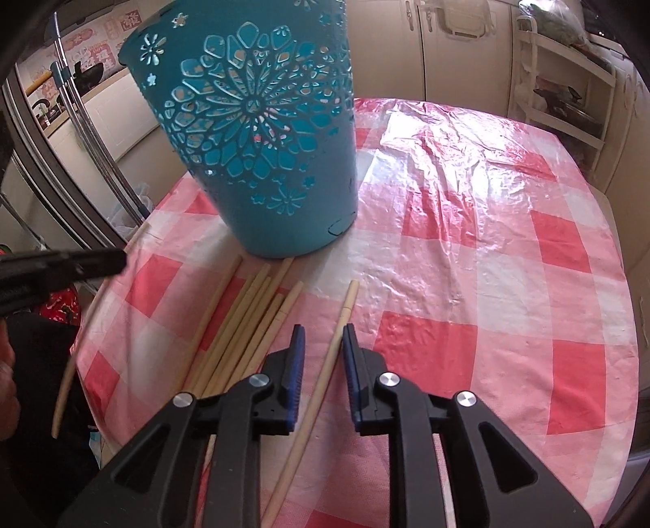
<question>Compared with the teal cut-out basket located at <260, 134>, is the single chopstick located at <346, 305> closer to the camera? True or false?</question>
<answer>False</answer>
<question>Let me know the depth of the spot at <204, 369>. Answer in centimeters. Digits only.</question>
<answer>12.4</answer>
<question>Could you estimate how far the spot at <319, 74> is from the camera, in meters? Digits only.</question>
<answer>0.079</answer>
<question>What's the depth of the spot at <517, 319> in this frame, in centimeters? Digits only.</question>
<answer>10.4</answer>
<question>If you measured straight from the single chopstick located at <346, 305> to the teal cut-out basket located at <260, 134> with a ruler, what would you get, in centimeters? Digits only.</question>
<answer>9.4</answer>
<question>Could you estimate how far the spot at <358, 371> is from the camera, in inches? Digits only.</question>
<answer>3.3</answer>
